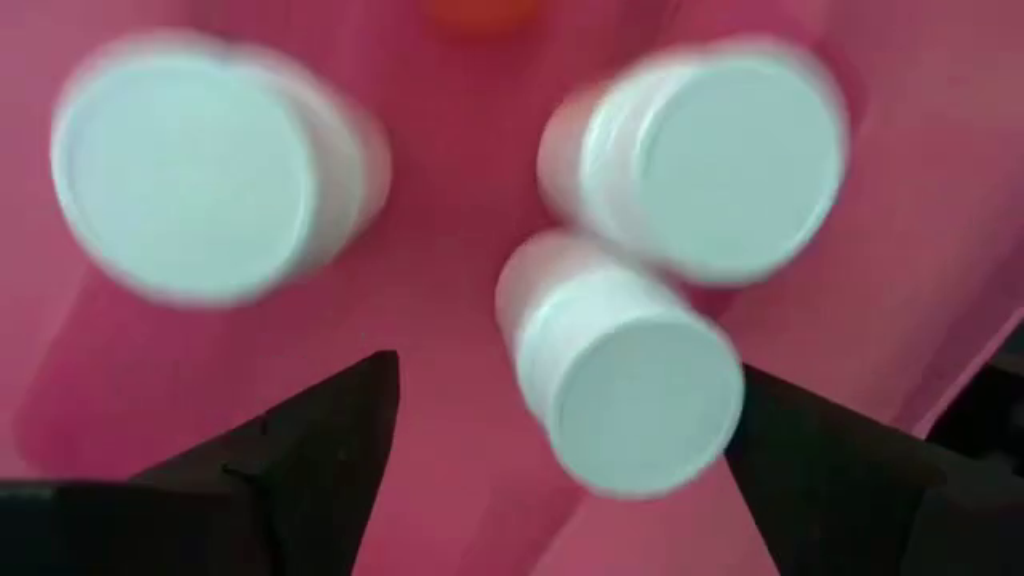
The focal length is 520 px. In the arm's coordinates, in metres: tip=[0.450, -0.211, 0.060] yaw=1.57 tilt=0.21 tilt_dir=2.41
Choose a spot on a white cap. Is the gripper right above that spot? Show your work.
White cap: at (628, 365)
Spot straight below the gripper: (563, 383)
Gap right in the image ≈ 0.005 m
Gap up in the image ≈ 0.012 m
Image right, in the arm's axes = (cos(yaw), sin(yaw)) = (cos(1.57), sin(1.57)) = (0.001, 1.000)
Image up, in the arm's axes = (-sin(yaw), cos(yaw)) = (-1.000, 0.001)
Move = gap right × image right + gap up × image up = 0.005 × (0.001, 1.000) + 0.012 × (-1.000, 0.001) = (-0.012, 0.005) m
Target = tip + move = (0.450, -0.211) + (-0.012, 0.005) = (0.438, -0.206) m
Length of the move = √((-0.012)² + 0.005²) = 0.013 m
Lined up (within 0.02 m)? 0.013 < 0.02, so yes
